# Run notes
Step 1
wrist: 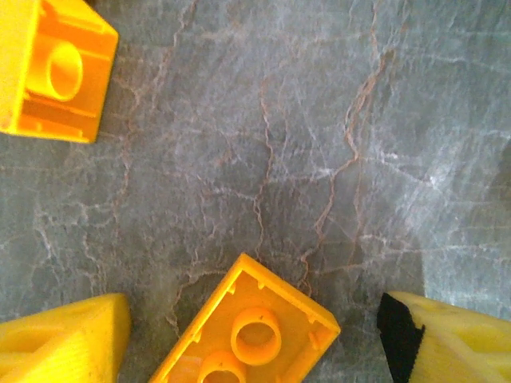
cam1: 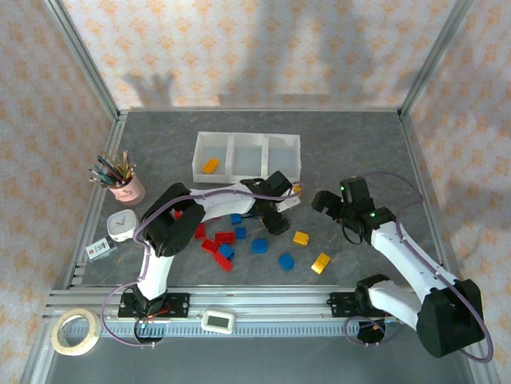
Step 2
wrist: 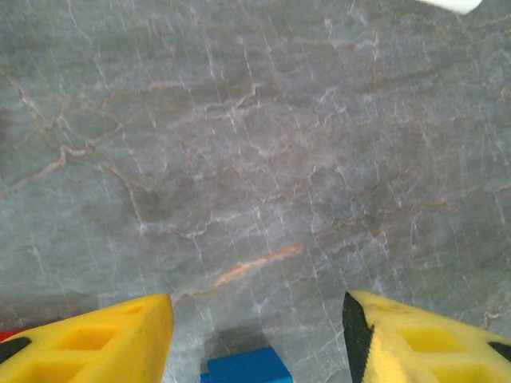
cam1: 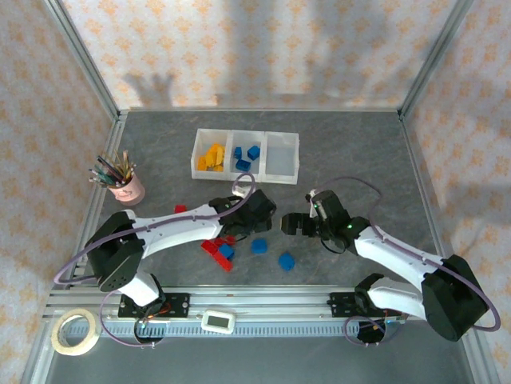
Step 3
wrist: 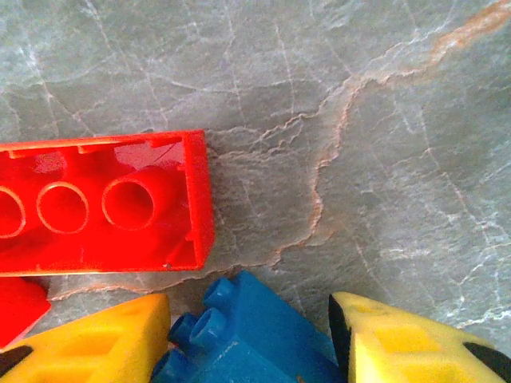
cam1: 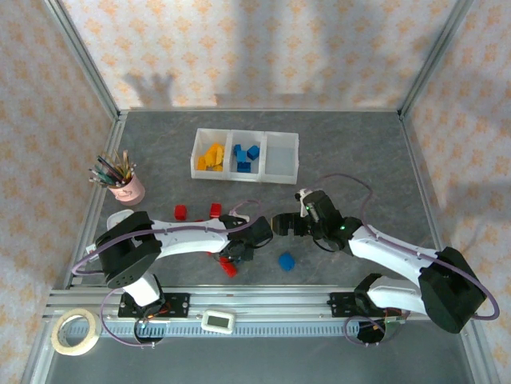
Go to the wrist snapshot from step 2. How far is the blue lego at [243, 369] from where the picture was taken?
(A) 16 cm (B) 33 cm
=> A
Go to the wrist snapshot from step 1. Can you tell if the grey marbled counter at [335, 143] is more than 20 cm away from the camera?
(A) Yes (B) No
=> B
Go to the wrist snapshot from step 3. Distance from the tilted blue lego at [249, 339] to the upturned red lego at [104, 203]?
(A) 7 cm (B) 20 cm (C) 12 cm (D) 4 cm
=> D
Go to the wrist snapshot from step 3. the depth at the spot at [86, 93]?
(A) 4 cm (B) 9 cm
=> B
